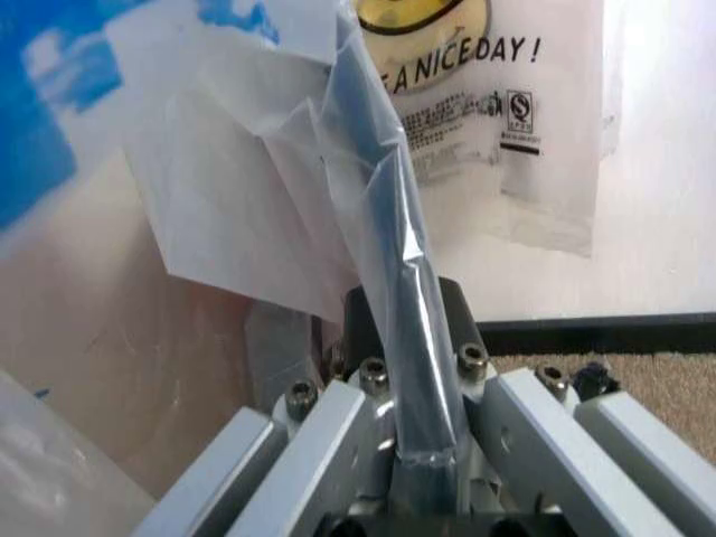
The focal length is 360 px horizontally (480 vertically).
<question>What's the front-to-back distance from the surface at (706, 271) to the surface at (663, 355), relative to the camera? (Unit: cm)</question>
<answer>Relative to the camera, the surface at (663, 355) is deeper than the surface at (706, 271) by 5.9 cm.</answer>
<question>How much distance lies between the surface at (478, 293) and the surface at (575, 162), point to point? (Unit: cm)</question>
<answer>The distance from the surface at (478, 293) to the surface at (575, 162) is 20.8 cm.</answer>
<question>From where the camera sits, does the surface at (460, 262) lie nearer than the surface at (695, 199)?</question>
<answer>No</answer>
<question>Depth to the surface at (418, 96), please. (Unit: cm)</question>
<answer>The surface at (418, 96) lies at roughly 34.6 cm from the camera.</answer>
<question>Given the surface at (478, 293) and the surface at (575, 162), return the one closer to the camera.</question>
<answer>Of the surface at (478, 293) and the surface at (575, 162), the one in front from the camera's view is the surface at (575, 162).</answer>
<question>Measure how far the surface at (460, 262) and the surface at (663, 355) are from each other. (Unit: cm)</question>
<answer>The surface at (460, 262) and the surface at (663, 355) are 25.4 cm apart.</answer>
